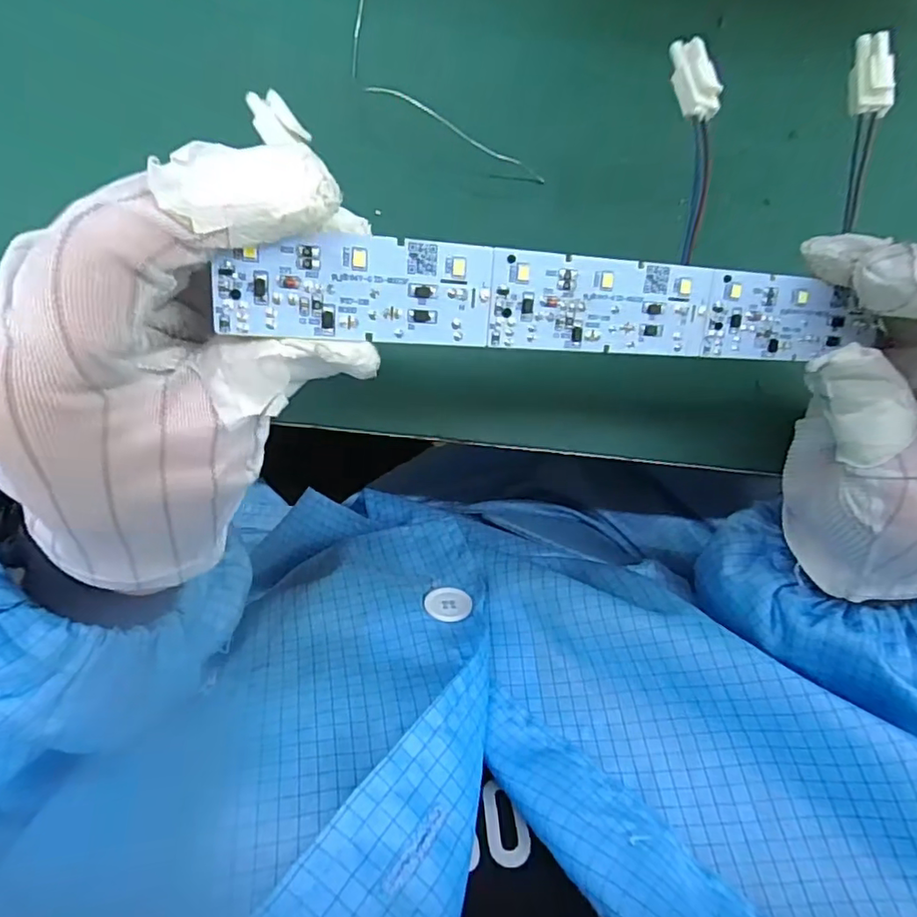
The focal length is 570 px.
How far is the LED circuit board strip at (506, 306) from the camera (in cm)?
15.0
